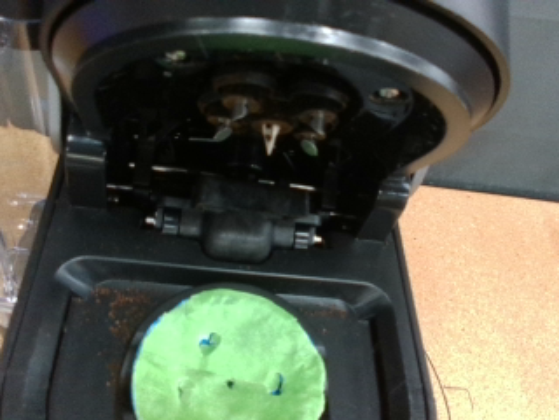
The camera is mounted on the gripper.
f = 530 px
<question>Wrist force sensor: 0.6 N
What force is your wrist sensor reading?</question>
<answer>My wrist sensor reads 0.6 N.</answer>
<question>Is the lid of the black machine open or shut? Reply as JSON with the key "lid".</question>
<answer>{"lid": "open"}</answer>
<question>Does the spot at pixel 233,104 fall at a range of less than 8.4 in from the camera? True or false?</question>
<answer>true</answer>
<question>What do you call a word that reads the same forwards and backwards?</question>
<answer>A palindrome</answer>
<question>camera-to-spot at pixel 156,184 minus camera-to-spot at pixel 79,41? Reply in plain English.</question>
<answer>Along the optical axis, the spot at pixel 156,184 lies beyond the spot at pixel 79,41 by 3.1 in.</answer>
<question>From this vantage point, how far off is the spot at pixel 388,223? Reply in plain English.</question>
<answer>The distance from the camera to the spot at pixel 388,223 is 7.1 in.</answer>
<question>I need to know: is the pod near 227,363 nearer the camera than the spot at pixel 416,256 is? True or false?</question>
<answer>true</answer>
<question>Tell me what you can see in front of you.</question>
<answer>A black pod coffee machine is open, with a green-topped, punctured pod sitting in it and some brown grounds scattered nearby.</answer>
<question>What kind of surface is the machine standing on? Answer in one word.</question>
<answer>Table</answer>
